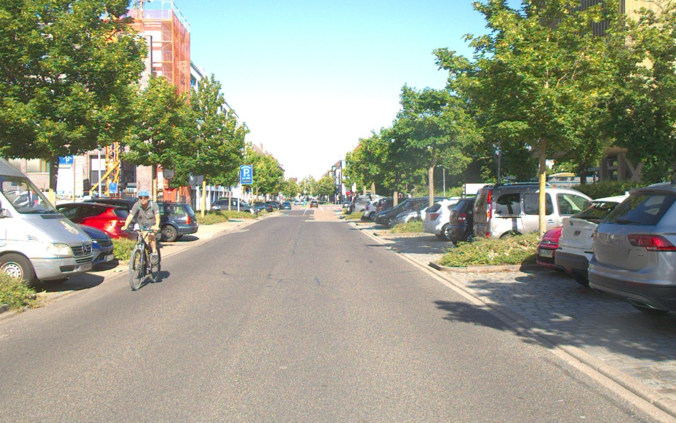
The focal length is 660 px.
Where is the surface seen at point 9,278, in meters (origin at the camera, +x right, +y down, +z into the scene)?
(-5.03, 0.97, 10.03)

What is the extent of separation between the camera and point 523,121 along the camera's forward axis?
1455 centimetres

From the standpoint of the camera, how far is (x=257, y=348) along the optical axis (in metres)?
6.75

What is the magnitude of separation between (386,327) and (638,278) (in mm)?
2851

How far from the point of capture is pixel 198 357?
21.0 feet

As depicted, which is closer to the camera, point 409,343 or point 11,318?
point 409,343

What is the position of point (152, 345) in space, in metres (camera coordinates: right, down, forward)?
(-1.96, 1.34, 6.92)

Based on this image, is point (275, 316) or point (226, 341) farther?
point (275, 316)

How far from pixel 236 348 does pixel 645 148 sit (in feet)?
83.1

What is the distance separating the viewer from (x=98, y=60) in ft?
52.9

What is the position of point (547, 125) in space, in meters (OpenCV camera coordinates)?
(4.61, -1.81, 14.56)

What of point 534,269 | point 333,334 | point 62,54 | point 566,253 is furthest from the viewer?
point 62,54

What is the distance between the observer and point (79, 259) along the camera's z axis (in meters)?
11.6

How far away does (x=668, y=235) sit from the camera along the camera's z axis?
712cm

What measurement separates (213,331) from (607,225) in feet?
16.1

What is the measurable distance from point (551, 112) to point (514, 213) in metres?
3.40

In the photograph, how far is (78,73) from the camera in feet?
62.4

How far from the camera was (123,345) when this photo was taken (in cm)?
698

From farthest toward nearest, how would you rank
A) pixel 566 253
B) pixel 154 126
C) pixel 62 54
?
pixel 154 126 > pixel 62 54 > pixel 566 253

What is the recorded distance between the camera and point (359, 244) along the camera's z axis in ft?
72.5

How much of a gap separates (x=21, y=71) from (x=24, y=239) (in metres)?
9.60

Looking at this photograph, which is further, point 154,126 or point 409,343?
point 154,126

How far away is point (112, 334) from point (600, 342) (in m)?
5.41
